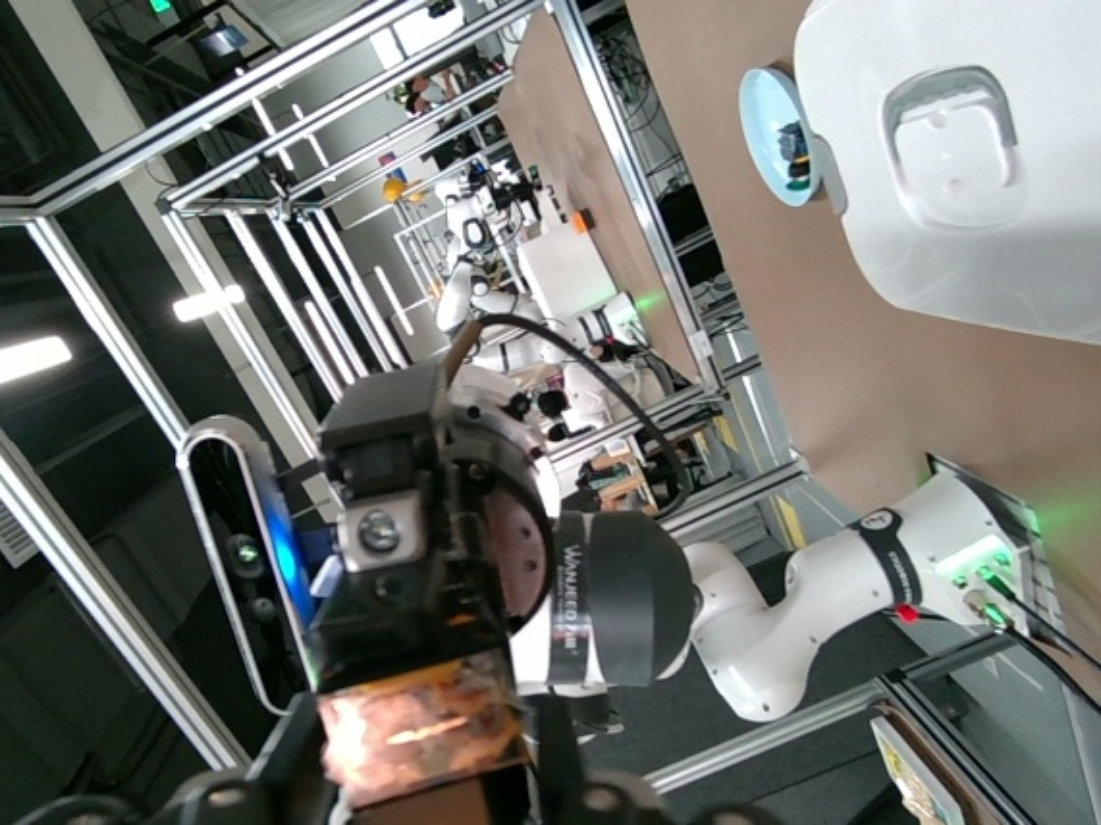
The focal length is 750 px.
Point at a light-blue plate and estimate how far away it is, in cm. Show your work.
Position in the image: (768, 101)
Edges: (760, 67), (794, 204)
Size in pixels = √((794 - 760)² + (204 - 67)²) = 141 px
Actual size ≈ 18.3 cm
Depth = focal length · actual size / size in pixels = 750 · 18.3 / 141 = 97.3 cm
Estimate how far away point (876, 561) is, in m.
0.934
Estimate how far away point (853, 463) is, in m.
1.330
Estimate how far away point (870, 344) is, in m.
1.042
